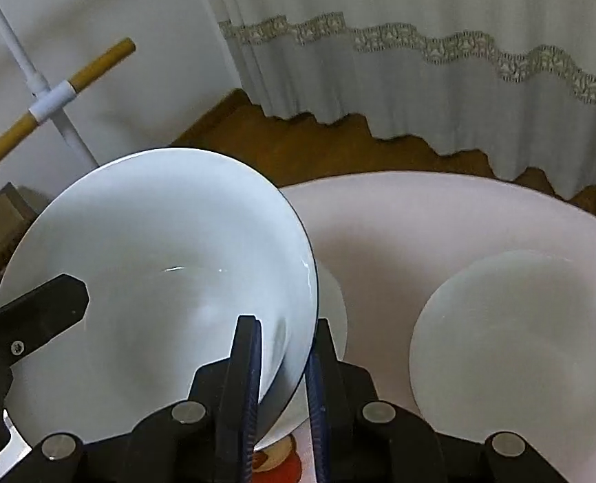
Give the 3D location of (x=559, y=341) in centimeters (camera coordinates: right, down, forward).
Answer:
(15.5, 6.1, 21.3)

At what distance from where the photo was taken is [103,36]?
122.8 centimetres

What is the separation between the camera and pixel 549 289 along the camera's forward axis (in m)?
0.198

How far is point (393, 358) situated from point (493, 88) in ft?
3.271

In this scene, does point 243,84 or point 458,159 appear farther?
point 243,84

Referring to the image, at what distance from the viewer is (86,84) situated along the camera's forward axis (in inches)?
39.14

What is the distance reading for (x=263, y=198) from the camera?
13.1 centimetres

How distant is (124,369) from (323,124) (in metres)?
1.496

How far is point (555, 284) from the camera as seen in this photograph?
0.196 meters

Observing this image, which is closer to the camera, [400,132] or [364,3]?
[364,3]

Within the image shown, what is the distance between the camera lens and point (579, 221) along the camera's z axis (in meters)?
0.269

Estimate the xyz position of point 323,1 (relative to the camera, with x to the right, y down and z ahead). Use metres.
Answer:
(0.084, -0.722, 1.129)

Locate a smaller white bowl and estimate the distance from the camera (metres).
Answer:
(524, 343), 0.234 metres

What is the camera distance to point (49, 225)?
14.6 cm

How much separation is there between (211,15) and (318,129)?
0.641m

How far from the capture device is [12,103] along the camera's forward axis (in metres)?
1.053

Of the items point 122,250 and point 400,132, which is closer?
point 122,250

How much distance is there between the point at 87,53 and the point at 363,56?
36.16 inches
